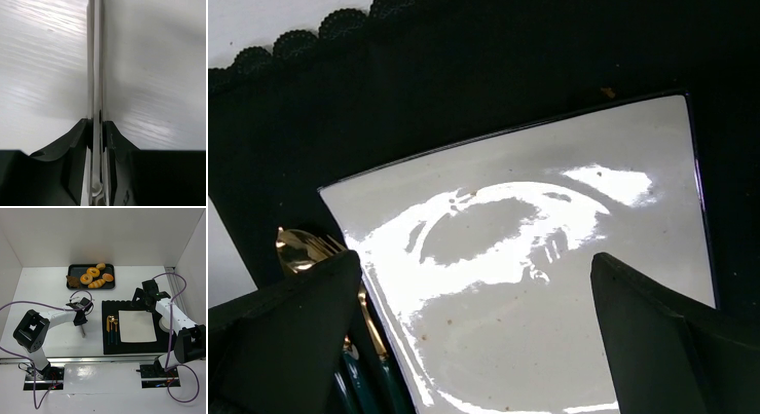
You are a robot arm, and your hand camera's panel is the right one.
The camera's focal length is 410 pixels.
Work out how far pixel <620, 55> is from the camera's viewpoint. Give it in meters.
In this image, the depth of pixel <620, 55> is roughly 0.208 meters.

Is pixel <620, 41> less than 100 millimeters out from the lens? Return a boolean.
false

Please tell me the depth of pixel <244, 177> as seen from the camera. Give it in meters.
The camera sees pixel <244, 177> at a depth of 0.283 meters.

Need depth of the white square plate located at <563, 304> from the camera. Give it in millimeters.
In camera coordinates, the white square plate located at <563, 304> has a depth of 252 millimeters.

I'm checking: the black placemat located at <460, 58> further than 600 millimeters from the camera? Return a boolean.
false

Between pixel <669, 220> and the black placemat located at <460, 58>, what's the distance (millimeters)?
A string stretched from pixel <669, 220> to the black placemat located at <460, 58> would measure 146 millimeters.

